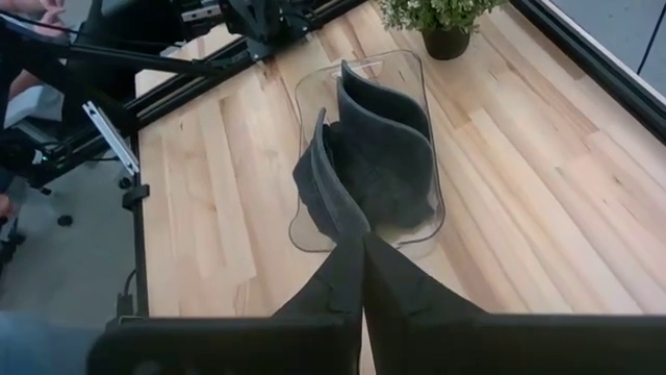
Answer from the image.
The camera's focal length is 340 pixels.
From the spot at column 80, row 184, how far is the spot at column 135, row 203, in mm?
approximately 1806mm
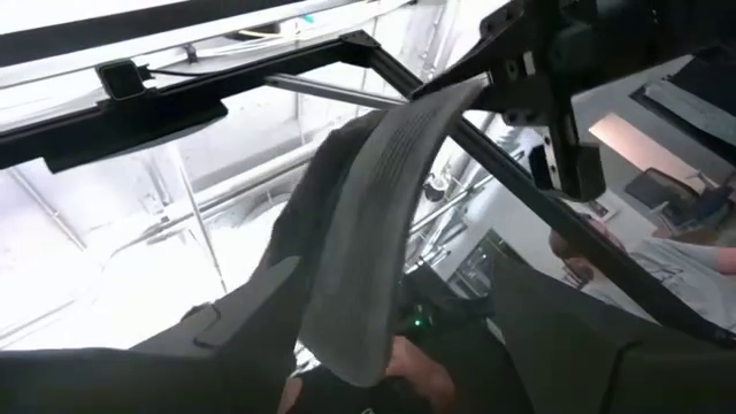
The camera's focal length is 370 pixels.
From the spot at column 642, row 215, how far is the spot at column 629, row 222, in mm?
approximately 136mm
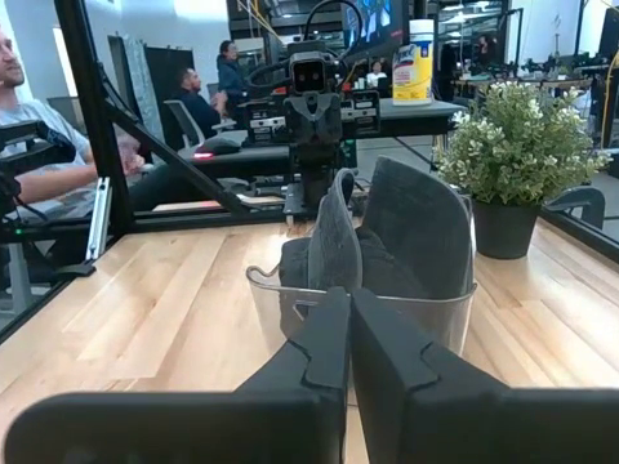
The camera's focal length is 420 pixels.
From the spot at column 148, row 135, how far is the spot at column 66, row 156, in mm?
approximately 389mm
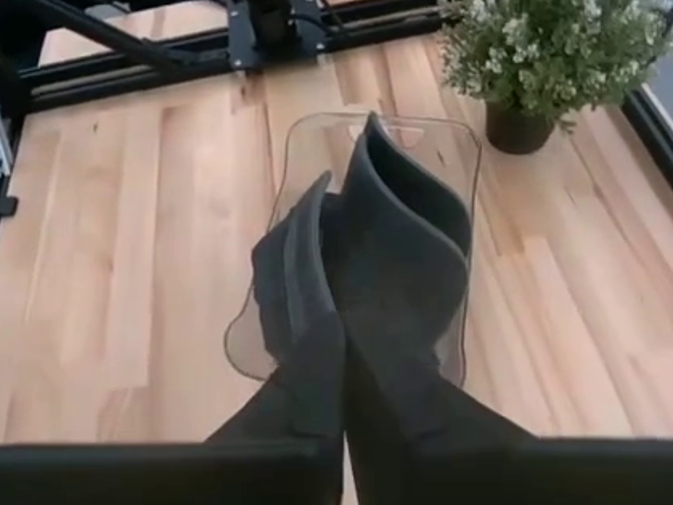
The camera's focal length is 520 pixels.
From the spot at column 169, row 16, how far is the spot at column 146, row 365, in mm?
approximately 545mm
